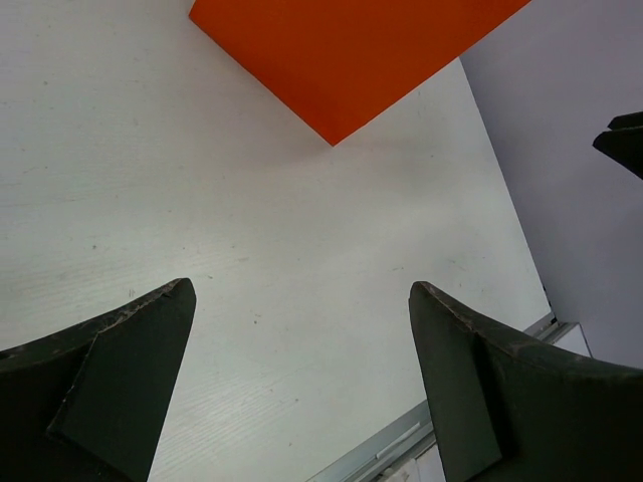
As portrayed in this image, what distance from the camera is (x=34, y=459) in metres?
0.07

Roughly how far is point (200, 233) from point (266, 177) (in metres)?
0.10

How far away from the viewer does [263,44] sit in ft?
1.30

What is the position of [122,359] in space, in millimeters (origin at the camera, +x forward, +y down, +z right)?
(97, 28, -47)

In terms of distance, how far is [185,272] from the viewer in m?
0.34

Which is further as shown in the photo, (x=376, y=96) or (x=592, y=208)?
(x=592, y=208)

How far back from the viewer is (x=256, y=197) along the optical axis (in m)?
0.40

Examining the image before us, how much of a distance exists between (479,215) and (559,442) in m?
0.62

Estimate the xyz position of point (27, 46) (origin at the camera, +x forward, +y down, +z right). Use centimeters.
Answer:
(31.0, -15.7, -22.7)

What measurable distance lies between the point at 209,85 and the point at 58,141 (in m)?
0.15

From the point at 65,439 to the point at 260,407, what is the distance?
0.29 meters

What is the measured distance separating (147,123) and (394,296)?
12.76 inches

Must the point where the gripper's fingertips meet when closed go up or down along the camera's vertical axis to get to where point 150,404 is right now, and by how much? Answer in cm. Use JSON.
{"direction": "down", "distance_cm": 2.9}

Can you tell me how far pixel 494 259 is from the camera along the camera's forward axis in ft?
2.05

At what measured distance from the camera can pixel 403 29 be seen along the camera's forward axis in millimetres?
332

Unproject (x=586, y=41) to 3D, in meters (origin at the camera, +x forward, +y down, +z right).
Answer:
(0.622, -0.324, 0.434)

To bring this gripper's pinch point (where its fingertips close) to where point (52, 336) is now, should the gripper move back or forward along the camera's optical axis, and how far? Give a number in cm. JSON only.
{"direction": "back", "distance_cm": 5.9}

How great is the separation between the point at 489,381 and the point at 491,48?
2.668 ft

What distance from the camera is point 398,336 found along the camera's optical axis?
18.19 inches

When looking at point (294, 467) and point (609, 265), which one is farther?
point (609, 265)

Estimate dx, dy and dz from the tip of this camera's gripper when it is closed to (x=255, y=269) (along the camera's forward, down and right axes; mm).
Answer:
(228, 7, -50)

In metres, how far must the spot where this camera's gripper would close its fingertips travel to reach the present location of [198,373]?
0.21

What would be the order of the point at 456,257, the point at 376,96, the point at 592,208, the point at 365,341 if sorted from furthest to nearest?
the point at 592,208, the point at 456,257, the point at 365,341, the point at 376,96

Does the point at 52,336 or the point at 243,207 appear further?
the point at 243,207

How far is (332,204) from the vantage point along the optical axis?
1.491 feet

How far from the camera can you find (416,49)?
0.34 meters

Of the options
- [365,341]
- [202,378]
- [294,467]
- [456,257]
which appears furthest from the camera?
[456,257]
